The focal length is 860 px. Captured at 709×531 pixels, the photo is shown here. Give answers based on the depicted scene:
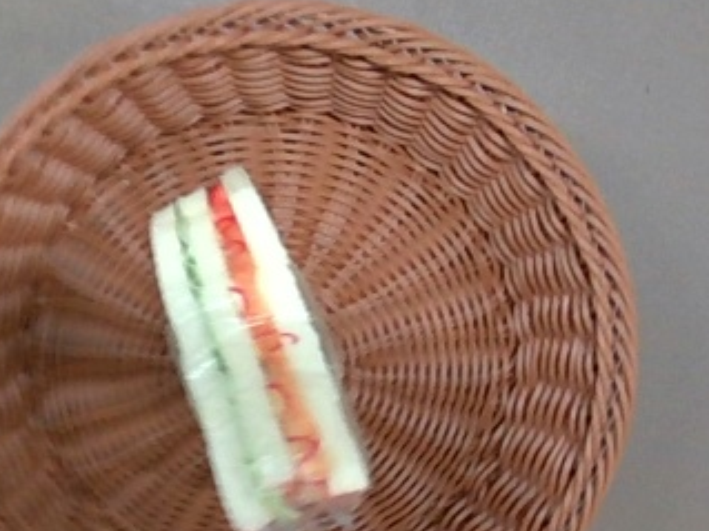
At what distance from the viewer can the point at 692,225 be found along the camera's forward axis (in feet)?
1.366

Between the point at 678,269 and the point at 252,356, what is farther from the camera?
the point at 678,269

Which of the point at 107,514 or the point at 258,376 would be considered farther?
the point at 107,514

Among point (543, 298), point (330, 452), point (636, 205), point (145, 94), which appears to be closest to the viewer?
point (330, 452)

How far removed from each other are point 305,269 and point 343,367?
48 millimetres

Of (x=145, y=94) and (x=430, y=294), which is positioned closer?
(x=145, y=94)

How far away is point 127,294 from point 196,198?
0.057 metres

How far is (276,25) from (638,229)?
0.624ft

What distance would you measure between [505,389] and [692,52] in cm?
16.4

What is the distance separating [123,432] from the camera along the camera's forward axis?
0.382 metres

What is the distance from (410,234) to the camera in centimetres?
39.0

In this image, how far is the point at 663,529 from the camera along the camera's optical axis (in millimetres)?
431

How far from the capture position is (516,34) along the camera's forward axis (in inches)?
15.71

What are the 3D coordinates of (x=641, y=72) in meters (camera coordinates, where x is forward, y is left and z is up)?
(0.407, -0.121, 0.081)

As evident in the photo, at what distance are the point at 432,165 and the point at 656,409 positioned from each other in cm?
15.9

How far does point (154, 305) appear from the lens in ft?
1.225

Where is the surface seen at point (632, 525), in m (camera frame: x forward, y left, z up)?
(0.429, -0.133, -0.127)

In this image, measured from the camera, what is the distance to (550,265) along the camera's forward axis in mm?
371

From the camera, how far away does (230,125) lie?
37.7 cm

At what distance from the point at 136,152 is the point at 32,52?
66 millimetres

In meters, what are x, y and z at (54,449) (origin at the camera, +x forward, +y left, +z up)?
(0.380, 0.139, -0.085)

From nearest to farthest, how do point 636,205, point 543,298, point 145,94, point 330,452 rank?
point 330,452, point 145,94, point 543,298, point 636,205

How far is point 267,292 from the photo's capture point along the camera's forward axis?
1.041ft
